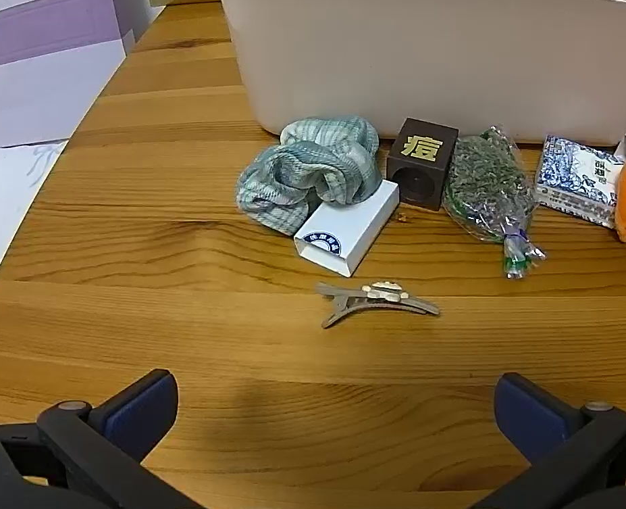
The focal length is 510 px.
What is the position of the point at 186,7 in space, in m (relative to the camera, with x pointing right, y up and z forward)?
(-0.145, 0.278, 0.509)

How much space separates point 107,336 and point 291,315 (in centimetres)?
9.8

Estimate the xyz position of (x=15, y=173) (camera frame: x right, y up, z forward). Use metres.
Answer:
(-0.512, 0.138, 0.749)

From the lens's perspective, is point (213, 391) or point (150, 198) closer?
point (213, 391)

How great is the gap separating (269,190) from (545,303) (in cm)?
15.1

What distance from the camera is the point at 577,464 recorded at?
0.235ft

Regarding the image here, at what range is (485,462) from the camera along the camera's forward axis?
0.625 ft

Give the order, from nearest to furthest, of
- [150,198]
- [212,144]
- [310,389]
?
[310,389] < [150,198] < [212,144]

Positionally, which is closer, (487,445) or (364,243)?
(487,445)

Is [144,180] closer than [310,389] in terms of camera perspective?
No

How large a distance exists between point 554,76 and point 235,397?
24.3 cm

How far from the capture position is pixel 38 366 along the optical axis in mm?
238

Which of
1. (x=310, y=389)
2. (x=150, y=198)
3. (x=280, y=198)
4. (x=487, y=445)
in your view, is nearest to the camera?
(x=487, y=445)

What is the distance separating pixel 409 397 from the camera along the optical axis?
8.39 inches

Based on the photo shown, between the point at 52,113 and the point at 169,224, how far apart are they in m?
0.624

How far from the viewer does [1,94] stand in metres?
0.725

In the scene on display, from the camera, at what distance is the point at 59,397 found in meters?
0.225

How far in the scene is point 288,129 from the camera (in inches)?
11.48

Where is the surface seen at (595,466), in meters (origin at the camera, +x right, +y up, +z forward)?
(0.048, -0.037, 0.071)

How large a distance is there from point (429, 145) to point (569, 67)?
0.096 m

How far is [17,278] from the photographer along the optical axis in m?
0.277

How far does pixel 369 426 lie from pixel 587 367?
0.358 ft

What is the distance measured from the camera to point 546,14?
22.1 cm
